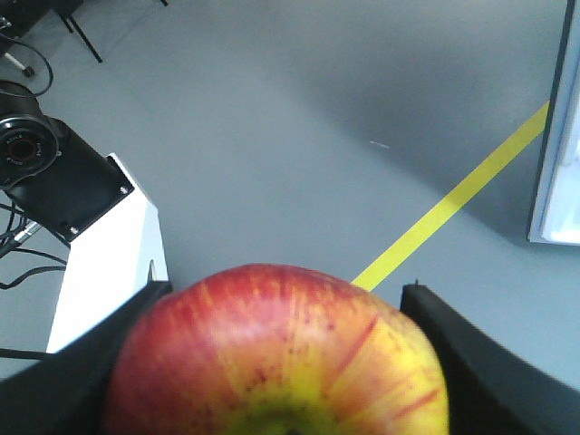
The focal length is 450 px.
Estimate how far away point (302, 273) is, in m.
0.100
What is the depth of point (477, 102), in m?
1.392
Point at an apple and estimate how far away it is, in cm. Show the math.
Pixel: (280, 354)
Edge pixels: (121, 349), (433, 349)
Span in the image = 433 - 121 = 312 px
Actual span ≈ 6.3 cm
Depth = focal length * actual span / span in the image = 450 * 6.3 / 312 = 9.1 cm
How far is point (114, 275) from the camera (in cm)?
48.5
